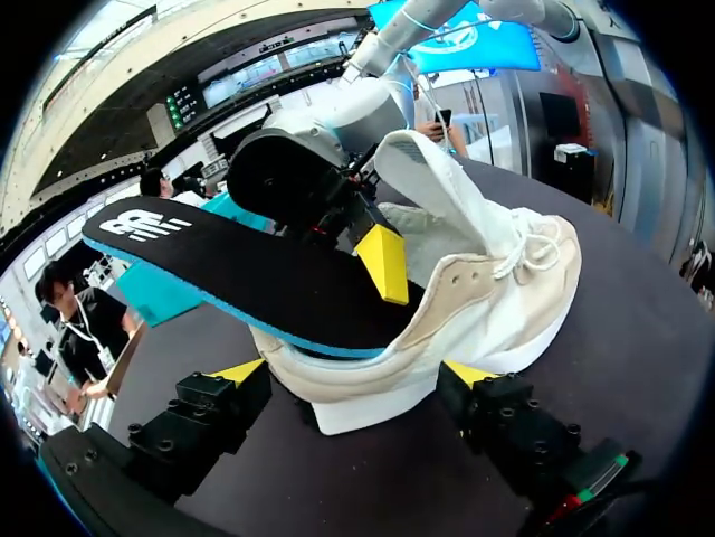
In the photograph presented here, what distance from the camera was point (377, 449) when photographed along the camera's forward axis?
0.14m

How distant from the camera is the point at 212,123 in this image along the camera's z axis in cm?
500.5

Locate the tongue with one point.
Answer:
(441, 190)

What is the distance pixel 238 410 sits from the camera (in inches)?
2.65

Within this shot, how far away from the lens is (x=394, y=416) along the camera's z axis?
0.15m

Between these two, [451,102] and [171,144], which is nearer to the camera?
[451,102]

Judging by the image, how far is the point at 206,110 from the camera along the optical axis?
457.9 centimetres

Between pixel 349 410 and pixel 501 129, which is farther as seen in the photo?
pixel 501 129

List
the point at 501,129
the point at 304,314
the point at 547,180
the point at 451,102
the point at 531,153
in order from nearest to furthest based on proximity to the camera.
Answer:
the point at 304,314, the point at 531,153, the point at 547,180, the point at 501,129, the point at 451,102

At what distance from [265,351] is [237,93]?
300.93 inches

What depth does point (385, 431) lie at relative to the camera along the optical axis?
5.74 inches

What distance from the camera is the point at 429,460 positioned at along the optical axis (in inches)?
4.62

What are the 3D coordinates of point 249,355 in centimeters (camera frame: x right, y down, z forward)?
(-12.5, 9.6, 24.9)

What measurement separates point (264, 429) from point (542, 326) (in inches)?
9.59

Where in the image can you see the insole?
(222,263)

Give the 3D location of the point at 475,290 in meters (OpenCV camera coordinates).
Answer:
(0.063, 0.009, 0.113)

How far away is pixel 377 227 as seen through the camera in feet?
0.42

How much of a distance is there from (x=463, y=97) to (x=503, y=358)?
4.14 metres

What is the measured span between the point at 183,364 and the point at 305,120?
37.4 centimetres
